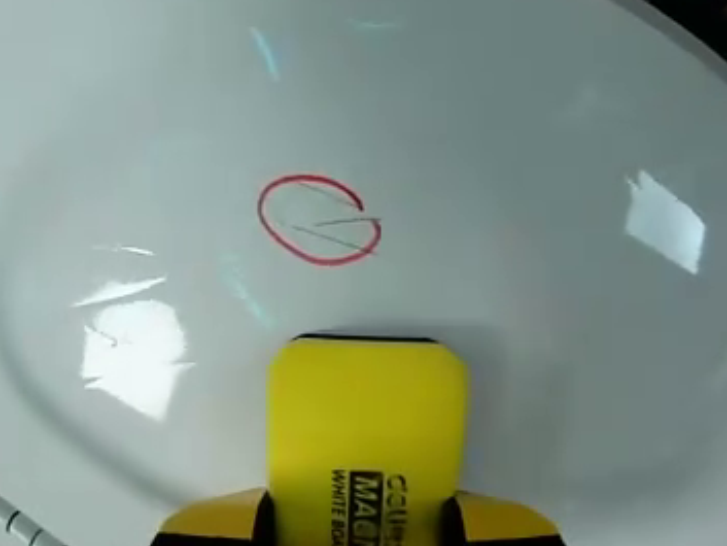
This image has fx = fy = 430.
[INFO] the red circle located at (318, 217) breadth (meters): 0.04
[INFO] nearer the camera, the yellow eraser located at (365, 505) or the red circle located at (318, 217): yellow eraser
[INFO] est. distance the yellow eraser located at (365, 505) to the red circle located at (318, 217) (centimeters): 8
